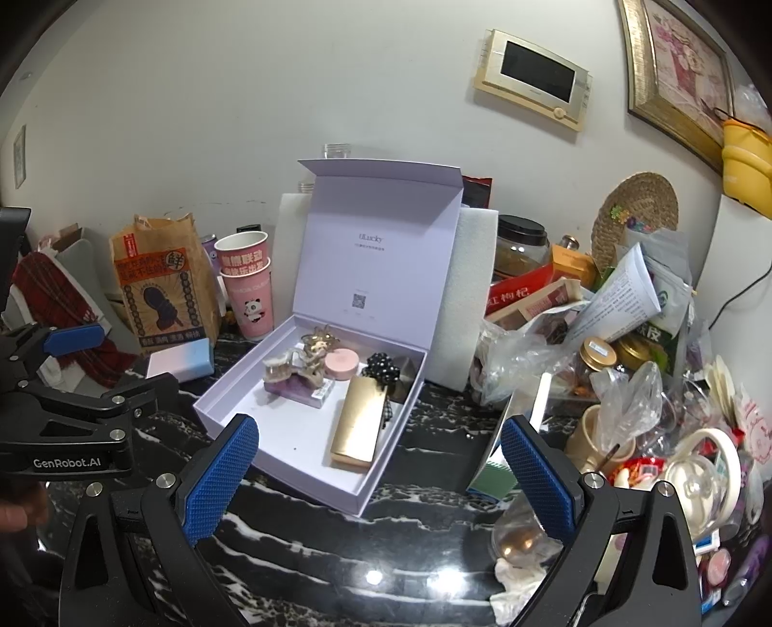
please estimate depth for the white foam block at (x=462, y=310) -> 372 mm
The white foam block at (x=462, y=310): how wide? -> 56 mm
